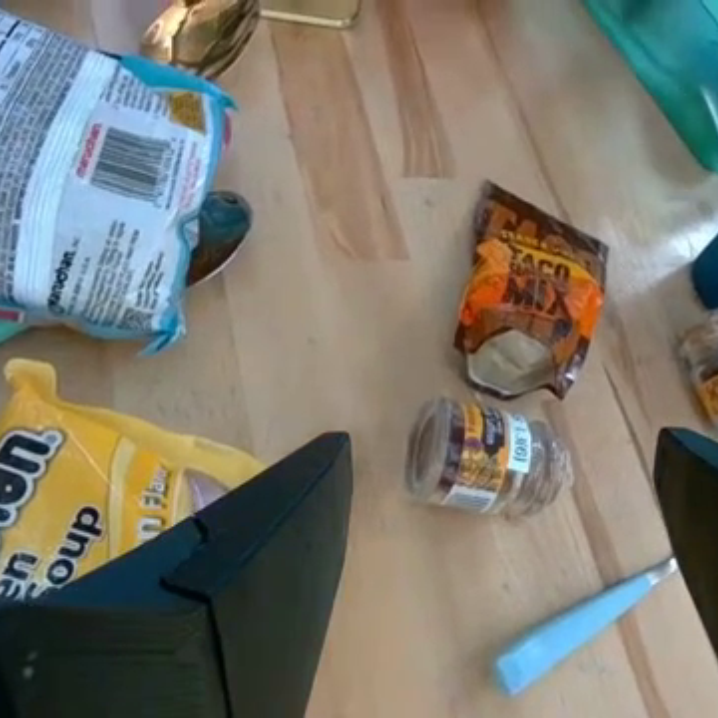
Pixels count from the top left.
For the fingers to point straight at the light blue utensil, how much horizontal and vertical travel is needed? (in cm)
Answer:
right: 4.3 centimeters, then down: 13.8 centimeters
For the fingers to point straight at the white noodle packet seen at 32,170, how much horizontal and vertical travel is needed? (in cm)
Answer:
left: 14.5 centimeters, then up: 3.8 centimeters
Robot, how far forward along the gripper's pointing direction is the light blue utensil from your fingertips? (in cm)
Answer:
11.0 centimeters
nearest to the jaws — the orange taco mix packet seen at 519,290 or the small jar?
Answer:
the small jar
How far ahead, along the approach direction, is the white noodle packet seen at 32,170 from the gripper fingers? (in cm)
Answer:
11.4 centimeters
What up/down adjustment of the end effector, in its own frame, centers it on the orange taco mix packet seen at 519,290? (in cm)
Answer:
down: 2.4 centimeters
